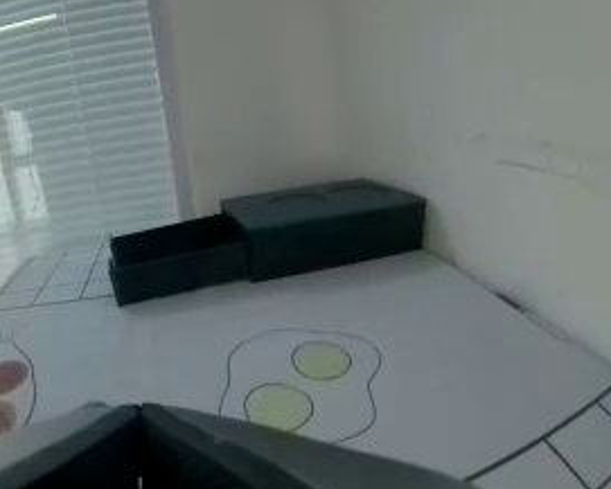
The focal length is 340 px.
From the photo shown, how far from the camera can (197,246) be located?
0.48m

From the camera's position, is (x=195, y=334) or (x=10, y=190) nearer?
(x=195, y=334)

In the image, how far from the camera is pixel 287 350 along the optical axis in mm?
293

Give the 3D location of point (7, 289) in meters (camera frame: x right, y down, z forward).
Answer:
(-0.407, 0.069, 0.351)

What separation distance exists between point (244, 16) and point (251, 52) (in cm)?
6.3

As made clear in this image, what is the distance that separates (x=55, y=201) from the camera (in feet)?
1.62

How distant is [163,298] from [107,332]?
80 mm

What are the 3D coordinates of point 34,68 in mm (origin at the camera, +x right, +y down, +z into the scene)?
(-428, -319, 415)

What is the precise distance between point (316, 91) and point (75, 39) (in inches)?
17.11

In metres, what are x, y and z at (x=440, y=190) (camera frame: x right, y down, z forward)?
(0.168, -0.064, 0.450)

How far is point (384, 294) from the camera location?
0.38 meters

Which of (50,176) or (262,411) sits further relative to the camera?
(50,176)

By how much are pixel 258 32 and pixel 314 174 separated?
26.8 cm

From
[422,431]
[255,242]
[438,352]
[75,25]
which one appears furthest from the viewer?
[75,25]

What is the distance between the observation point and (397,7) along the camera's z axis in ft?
1.40

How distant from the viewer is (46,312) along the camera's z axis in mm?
314

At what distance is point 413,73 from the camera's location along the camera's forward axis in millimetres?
443

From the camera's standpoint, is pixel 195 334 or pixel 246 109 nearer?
pixel 195 334

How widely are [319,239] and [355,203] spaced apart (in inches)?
2.96

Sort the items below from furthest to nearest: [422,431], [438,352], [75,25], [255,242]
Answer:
[75,25] > [255,242] > [438,352] > [422,431]

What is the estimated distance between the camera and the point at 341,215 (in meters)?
0.42

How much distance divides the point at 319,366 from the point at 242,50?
1.662ft

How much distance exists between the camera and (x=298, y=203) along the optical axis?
46.0 cm
